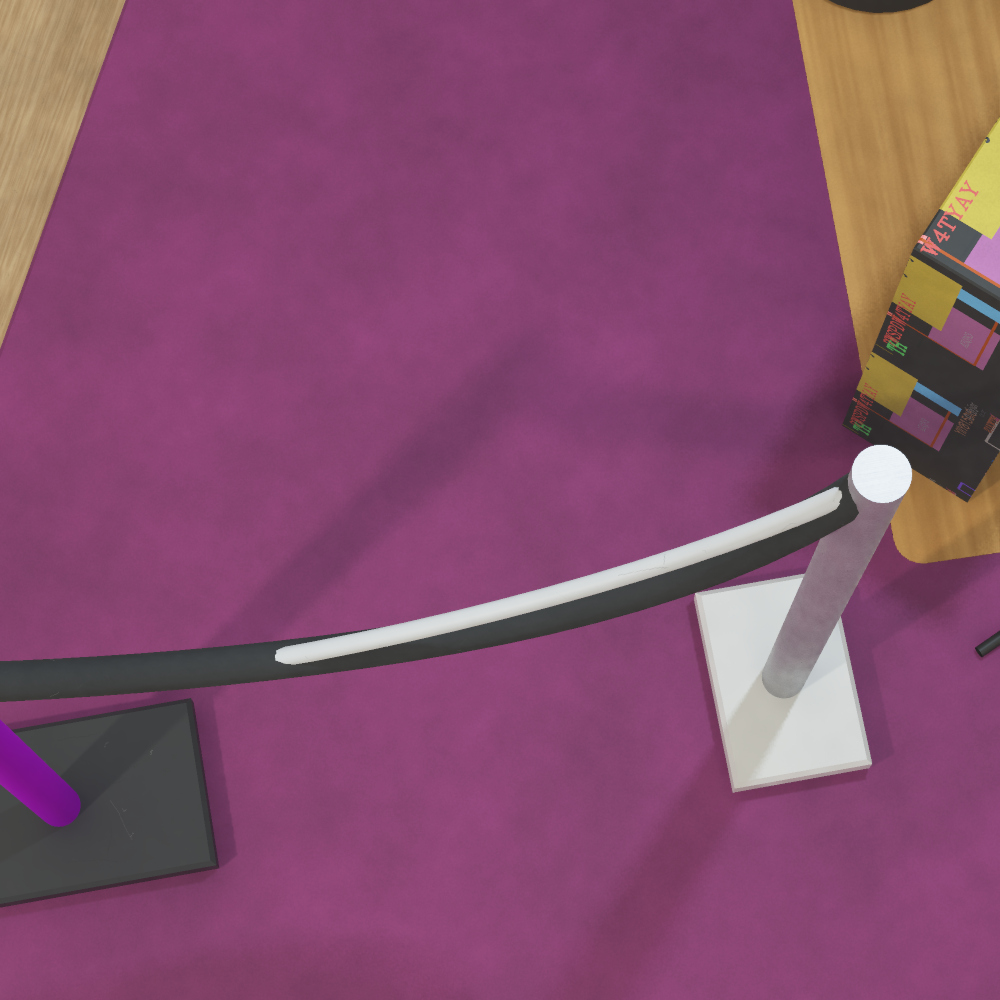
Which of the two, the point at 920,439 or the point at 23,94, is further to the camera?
the point at 23,94

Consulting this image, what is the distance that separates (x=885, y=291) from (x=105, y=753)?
1.257 feet

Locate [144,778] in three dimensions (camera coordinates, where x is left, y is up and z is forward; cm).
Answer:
(14.4, -11.3, 114.8)

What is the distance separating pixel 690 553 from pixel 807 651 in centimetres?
17.5

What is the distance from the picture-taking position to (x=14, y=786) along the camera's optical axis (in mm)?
1037

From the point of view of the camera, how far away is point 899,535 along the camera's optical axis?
118.5cm

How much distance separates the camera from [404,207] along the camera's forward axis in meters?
1.223

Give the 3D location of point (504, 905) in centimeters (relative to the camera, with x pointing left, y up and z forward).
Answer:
(-0.2, -16.5, 114.9)

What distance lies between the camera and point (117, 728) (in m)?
1.153

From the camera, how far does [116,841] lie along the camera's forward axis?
1141 millimetres

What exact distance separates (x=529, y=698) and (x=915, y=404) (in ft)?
0.658

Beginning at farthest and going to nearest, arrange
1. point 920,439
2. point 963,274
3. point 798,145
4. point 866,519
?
point 798,145 > point 920,439 > point 963,274 > point 866,519

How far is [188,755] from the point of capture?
1.150 m

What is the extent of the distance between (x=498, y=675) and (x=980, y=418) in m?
0.229

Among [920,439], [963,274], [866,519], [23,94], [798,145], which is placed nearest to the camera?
[866,519]

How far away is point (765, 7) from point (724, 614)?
278mm

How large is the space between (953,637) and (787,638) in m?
0.143

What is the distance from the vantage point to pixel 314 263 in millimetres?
1217

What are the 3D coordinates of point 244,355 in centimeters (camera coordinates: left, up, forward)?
(10.9, 6.2, 120.7)

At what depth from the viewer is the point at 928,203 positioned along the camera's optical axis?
1221mm

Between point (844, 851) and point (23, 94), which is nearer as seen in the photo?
point (844, 851)

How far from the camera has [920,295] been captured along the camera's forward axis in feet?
3.321
